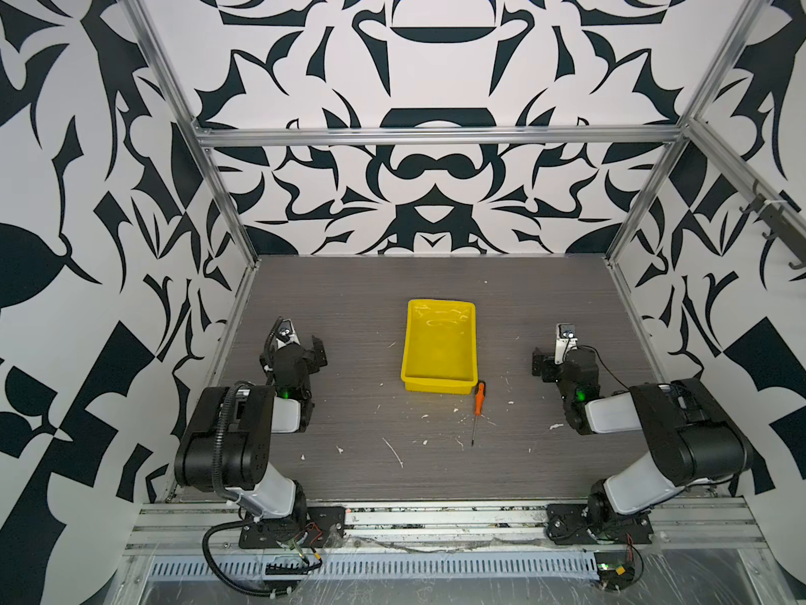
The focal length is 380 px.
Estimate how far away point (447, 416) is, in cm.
90.1
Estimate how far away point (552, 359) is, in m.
0.866
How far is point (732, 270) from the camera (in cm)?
81.3
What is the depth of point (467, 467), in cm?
83.2
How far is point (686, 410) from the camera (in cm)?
53.8
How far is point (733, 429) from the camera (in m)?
0.475
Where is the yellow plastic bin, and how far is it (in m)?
(439, 354), 1.018 m
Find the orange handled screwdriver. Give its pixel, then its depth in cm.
(480, 386), 92.7 cm
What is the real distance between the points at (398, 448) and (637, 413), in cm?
50.7
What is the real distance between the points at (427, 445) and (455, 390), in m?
0.143
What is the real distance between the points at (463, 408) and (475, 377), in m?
0.087
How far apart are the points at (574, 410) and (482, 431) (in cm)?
22.9
